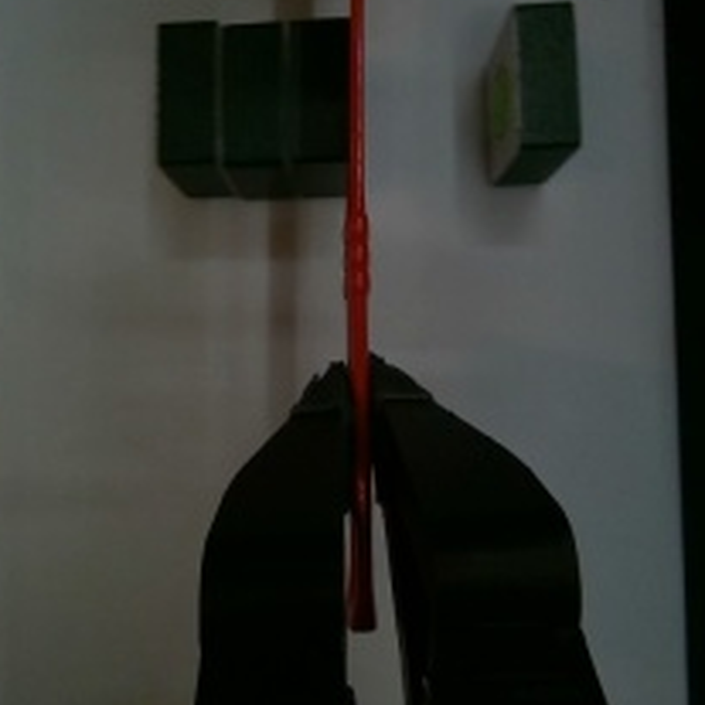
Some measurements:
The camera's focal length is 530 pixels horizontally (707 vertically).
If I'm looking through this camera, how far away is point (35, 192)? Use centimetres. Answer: 20.7
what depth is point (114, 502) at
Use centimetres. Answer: 20.5
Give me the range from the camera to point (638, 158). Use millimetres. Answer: 210
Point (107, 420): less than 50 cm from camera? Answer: Yep
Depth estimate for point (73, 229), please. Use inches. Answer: 8.2
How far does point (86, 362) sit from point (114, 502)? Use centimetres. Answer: 4.2
